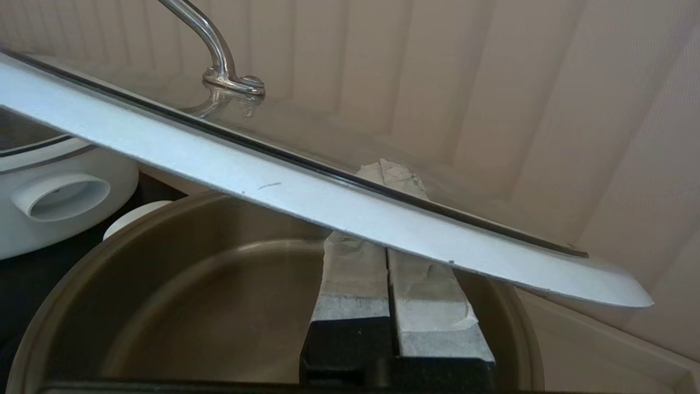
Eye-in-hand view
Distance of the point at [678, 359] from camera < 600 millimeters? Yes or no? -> Yes.
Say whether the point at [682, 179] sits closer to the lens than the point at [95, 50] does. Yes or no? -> Yes.
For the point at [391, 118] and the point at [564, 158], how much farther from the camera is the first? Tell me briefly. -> Estimated 79 millimeters.
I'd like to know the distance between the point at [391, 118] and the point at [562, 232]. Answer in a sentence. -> I'd say 228 millimeters.
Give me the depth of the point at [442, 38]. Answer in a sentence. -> It's roughly 367 millimeters from the lens.
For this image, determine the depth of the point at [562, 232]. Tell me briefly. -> Roughly 375 millimeters.
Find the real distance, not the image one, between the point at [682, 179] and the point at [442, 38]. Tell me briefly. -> Roughly 256 millimeters.
